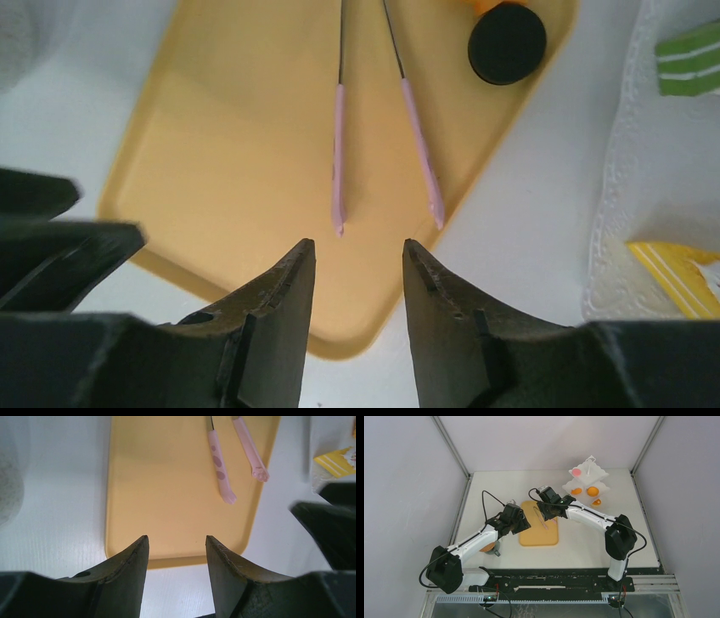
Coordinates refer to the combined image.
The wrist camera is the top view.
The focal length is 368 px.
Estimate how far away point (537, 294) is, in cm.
27.4
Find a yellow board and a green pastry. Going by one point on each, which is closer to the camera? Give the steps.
Yellow board: pixel (238, 144), depth ≈ 25.4 cm
Green pastry: pixel (689, 68), depth ≈ 21.1 cm
Comparison: 21.1 < 25.4
Answer: green pastry
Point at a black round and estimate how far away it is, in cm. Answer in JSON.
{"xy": [507, 43], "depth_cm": 22.4}
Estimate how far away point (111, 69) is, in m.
0.246
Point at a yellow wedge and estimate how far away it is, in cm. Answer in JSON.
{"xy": [675, 272], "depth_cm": 23.8}
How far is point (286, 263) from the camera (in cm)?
11.4
